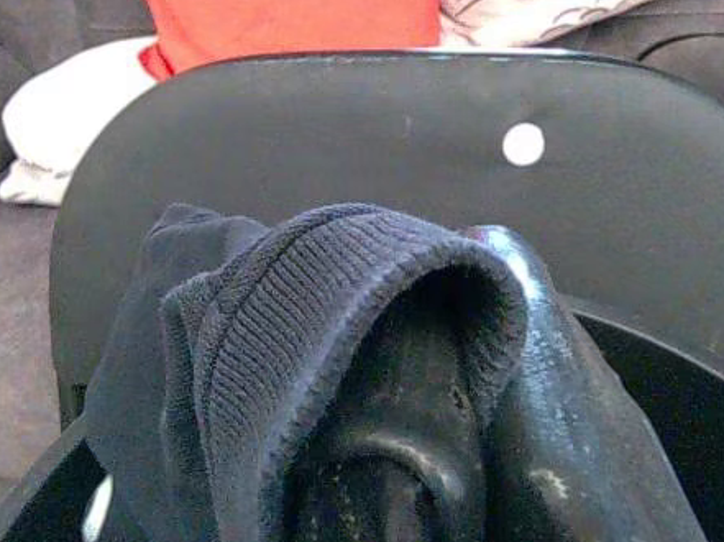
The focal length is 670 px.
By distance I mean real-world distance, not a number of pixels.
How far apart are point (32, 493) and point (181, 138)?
220 millimetres

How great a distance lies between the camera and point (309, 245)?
66mm

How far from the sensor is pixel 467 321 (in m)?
0.07

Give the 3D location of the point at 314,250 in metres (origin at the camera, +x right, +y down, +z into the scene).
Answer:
(-0.005, -0.002, 0.065)

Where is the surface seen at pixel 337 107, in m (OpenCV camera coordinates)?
(-0.014, -0.090, 0.361)

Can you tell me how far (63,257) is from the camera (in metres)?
0.40

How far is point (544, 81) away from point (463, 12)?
505mm

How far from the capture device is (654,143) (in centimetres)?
34.8

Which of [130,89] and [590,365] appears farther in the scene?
[130,89]

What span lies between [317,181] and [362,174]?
0.03 m

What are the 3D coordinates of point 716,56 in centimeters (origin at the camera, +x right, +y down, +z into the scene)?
(41.8, -25.3, 77.9)

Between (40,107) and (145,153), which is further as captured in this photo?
(40,107)

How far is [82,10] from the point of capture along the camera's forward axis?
3.024ft

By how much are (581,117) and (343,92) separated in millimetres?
127

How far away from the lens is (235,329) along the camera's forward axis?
2.66 inches

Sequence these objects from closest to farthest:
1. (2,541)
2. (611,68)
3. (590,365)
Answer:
(590,365), (2,541), (611,68)

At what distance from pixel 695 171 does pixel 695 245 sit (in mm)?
38

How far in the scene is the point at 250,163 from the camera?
1.218 ft

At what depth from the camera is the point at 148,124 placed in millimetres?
377

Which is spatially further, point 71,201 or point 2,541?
point 71,201

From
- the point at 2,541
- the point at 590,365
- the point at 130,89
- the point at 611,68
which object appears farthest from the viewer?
the point at 130,89

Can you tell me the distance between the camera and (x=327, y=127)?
363mm

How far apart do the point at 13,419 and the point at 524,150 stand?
588 millimetres
